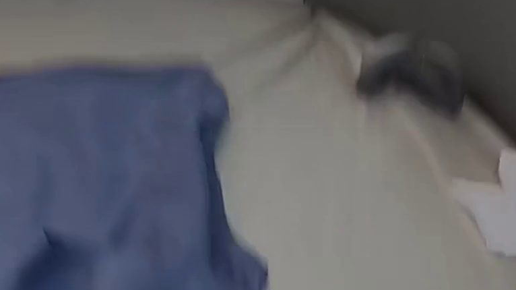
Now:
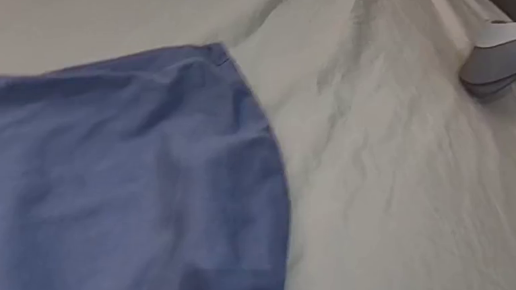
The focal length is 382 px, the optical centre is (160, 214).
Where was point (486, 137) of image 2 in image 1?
[361, 102]
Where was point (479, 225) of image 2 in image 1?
[343, 129]
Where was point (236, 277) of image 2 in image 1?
[196, 126]
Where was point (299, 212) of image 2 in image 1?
[231, 116]
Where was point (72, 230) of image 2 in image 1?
[120, 115]
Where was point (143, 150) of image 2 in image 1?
[156, 95]
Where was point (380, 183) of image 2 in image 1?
[279, 111]
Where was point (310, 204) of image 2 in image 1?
[238, 114]
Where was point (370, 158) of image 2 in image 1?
[276, 104]
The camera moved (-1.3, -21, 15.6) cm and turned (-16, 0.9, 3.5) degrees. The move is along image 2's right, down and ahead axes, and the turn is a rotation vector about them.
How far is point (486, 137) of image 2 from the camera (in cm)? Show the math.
Match in image 1: (361, 102)
Lens distortion: too large to triangulate
Depth ≈ 21.9 cm
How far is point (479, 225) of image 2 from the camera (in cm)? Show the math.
Match in image 1: (343, 129)
Lens distortion: too large to triangulate
Depth ≈ 18.2 cm
